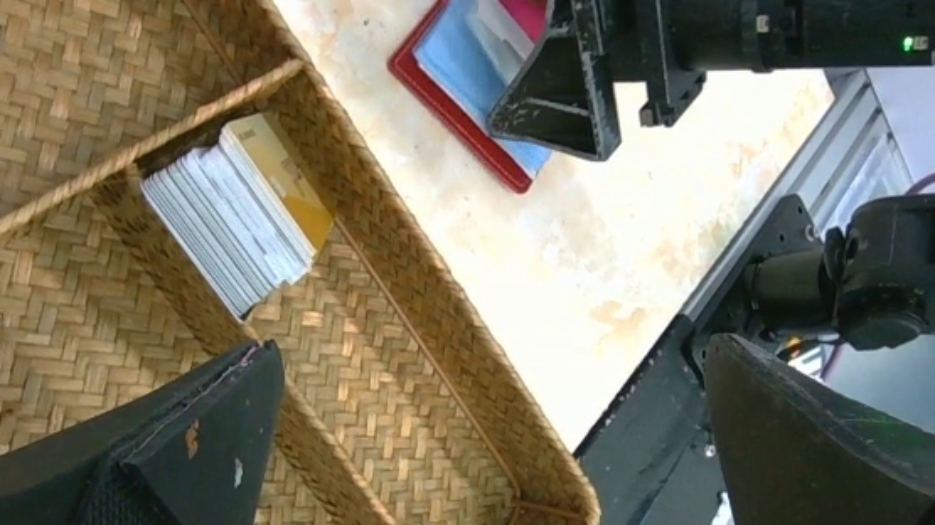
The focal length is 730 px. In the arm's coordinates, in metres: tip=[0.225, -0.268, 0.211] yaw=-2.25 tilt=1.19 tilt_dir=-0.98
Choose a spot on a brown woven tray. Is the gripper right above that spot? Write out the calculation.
Brown woven tray: pixel (24, 31)
Going straight down, the gripper lands at: (210, 386)
Offset right in the image: about -0.084 m
Offset up in the image: about 0.131 m
Image right, in the arm's axes = (cos(yaw), sin(yaw)) = (cos(-2.25), sin(-2.25)) = (-0.628, -0.778)
Image up, in the arm's axes = (-sin(yaw), cos(yaw)) = (0.778, -0.628)
Move = offset right * image right + offset up * image up = -0.084 * (-0.628, -0.778) + 0.131 * (0.778, -0.628) = (0.155, -0.017) m
New position = tip + move = (0.225, -0.268) + (0.155, -0.017) = (0.380, -0.285) m
Distance to move = sqrt(0.155^2 + (-0.017)^2) = 0.156 m
Lined up (within 0.02 m)? 0.156 >= 0.02, so no
